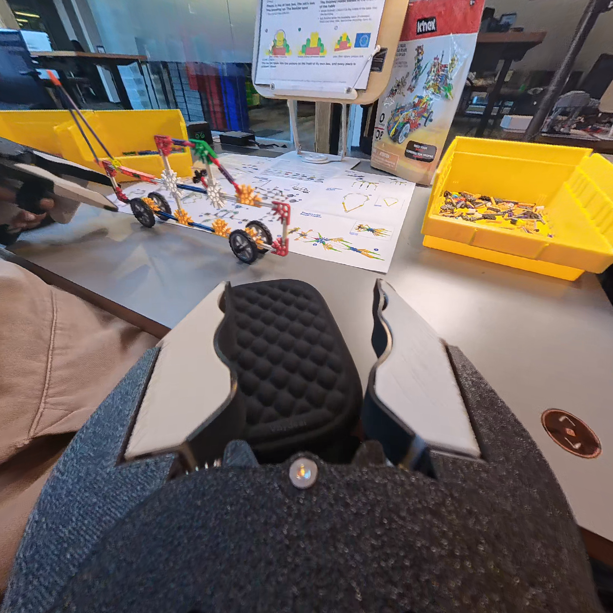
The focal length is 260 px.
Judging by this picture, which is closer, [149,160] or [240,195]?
[240,195]

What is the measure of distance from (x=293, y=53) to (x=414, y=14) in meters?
0.26

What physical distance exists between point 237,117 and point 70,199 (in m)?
5.38

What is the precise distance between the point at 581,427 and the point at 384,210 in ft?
1.31

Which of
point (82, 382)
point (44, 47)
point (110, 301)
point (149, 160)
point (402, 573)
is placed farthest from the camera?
point (44, 47)

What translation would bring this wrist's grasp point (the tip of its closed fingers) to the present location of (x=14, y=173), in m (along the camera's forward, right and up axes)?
(0.145, -0.338, 0.140)

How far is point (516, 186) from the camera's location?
0.50m

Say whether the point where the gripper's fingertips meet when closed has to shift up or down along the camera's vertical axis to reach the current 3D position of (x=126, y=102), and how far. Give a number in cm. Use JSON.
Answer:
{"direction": "up", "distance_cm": 227.6}

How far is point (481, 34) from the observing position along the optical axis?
121.1cm

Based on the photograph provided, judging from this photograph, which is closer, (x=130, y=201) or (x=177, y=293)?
(x=177, y=293)

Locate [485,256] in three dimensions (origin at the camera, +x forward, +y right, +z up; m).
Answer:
(0.356, 0.248, 0.069)

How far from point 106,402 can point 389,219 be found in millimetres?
469

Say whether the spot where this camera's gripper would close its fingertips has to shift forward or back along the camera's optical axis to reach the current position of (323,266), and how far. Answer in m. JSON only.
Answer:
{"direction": "forward", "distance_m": 0.193}

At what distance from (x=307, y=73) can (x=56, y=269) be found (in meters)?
0.64

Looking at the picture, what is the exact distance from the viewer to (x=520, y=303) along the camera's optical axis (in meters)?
0.29

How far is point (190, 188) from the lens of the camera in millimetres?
363

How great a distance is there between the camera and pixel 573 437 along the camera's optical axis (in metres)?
0.19

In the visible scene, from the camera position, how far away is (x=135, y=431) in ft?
0.20

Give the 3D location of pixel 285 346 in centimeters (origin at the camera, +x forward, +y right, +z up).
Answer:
(22.1, -1.8, -3.4)

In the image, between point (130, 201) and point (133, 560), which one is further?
point (130, 201)

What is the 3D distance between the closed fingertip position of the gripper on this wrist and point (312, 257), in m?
0.22

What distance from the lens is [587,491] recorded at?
16.3 cm

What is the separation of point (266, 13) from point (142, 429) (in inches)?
34.48

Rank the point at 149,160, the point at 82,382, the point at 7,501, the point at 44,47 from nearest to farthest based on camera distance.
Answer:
the point at 7,501, the point at 82,382, the point at 149,160, the point at 44,47

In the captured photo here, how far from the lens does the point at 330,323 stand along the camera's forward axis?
24.3 centimetres

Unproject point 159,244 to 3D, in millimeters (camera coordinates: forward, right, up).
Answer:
(381, -217, 92)

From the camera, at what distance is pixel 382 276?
331 mm
